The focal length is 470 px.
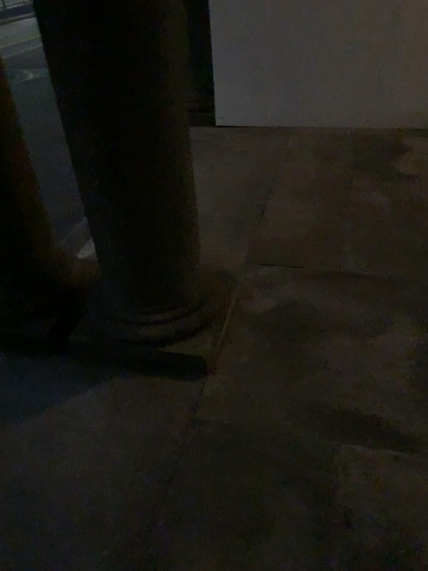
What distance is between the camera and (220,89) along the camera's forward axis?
4.07 metres

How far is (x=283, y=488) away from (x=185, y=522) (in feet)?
1.00

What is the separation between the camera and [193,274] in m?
1.86

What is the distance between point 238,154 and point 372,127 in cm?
119

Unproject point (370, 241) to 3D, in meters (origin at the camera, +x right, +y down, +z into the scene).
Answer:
(0.84, -0.21, 2.53)

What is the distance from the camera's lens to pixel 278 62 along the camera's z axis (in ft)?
12.6

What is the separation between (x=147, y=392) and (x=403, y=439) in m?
0.90

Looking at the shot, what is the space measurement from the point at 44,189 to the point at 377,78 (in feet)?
9.36

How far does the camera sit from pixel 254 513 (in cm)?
137

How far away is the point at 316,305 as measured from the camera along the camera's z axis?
83.3 inches

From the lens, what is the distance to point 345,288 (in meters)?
2.21

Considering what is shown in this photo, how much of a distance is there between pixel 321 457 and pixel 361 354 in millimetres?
507

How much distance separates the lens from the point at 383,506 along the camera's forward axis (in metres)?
1.35

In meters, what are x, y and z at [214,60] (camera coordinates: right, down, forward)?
(0.01, -1.83, 3.94)

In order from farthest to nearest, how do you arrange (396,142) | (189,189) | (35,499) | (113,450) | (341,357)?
(396,142) > (341,357) > (189,189) > (113,450) > (35,499)

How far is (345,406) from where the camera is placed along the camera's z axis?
1.65m

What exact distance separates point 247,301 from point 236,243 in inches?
20.7

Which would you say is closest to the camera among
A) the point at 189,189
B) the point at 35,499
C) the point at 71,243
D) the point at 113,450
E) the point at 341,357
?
the point at 35,499

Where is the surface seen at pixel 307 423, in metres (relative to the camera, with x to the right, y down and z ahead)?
(0.32, 0.49, 1.60)

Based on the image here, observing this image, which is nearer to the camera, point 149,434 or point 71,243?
point 149,434

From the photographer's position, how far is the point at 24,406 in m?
1.76

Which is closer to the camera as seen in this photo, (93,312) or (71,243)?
(93,312)
